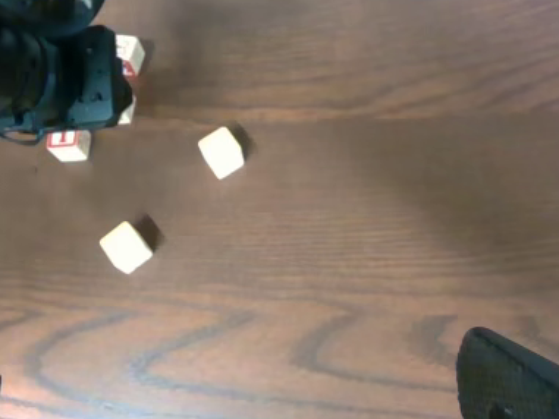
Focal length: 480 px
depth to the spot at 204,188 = 0.44 m
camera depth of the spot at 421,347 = 0.39 m
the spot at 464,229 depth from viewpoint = 0.42 m
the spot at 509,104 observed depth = 0.46 m
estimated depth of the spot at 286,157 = 0.45 m
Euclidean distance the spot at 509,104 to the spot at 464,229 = 0.13 m
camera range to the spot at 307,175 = 0.44 m
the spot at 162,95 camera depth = 0.48 m
